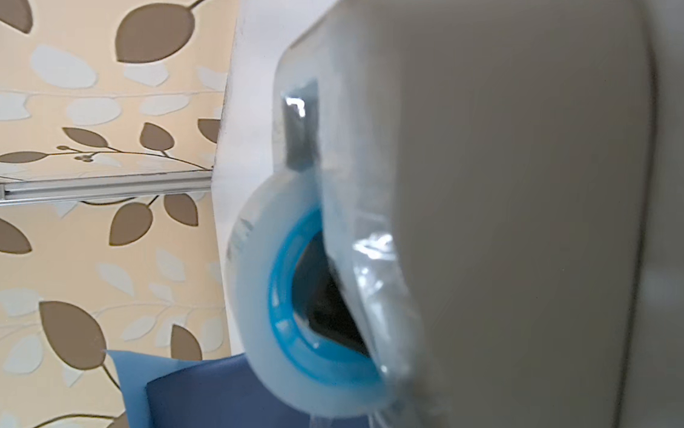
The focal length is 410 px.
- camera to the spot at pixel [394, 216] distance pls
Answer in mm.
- roughly 55mm
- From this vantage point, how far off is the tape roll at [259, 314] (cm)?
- roughly 7cm
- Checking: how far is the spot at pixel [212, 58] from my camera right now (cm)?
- roughly 48cm
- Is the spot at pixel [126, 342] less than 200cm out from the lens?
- yes
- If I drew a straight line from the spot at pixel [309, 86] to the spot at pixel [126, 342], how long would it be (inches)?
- roughly 32in
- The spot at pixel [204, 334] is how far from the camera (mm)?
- roughly 793mm
